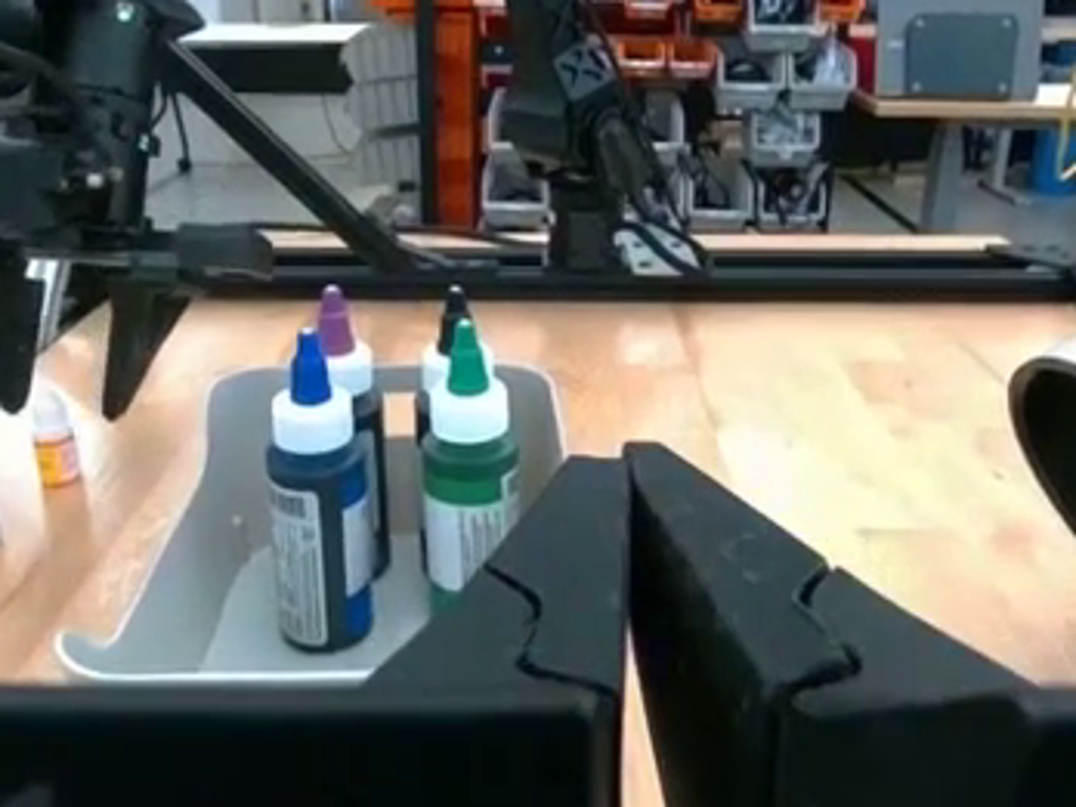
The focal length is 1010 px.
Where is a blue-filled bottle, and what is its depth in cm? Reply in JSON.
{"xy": [323, 536], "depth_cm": 34.7}
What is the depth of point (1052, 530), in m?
0.445
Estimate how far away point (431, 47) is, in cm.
251.7
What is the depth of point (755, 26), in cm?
212.8
